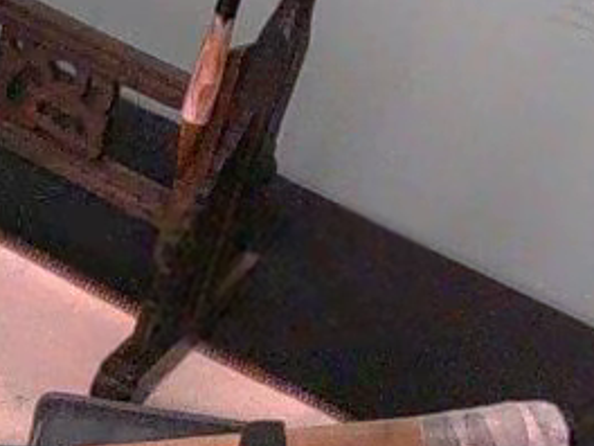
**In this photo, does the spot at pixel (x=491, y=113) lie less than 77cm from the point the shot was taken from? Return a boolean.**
true

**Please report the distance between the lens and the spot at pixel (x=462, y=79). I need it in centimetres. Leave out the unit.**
43.7

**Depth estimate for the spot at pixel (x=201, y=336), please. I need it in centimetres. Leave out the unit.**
36.0

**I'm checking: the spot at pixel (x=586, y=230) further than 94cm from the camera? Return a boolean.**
false

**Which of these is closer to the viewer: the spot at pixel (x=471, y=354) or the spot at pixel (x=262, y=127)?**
spot at pixel (x=262, y=127)

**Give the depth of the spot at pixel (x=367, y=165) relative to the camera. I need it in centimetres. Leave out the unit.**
47.8

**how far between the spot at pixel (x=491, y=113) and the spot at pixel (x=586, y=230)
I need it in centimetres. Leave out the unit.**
7.8

